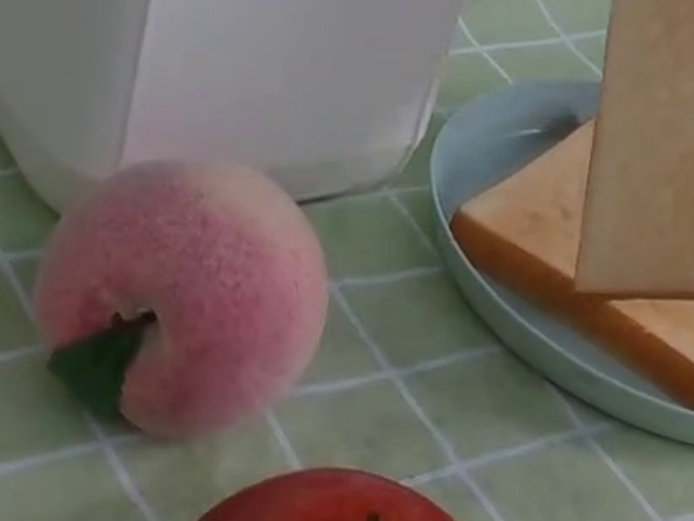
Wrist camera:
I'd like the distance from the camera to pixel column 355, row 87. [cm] Roughly 47.1 centimeters.
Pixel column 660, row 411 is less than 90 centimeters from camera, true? yes
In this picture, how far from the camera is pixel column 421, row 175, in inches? Looks like 22.4 inches.
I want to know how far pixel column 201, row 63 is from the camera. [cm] It's about 43.0 centimeters away.
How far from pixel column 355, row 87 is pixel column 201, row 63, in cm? The distance is about 6.0 centimeters.
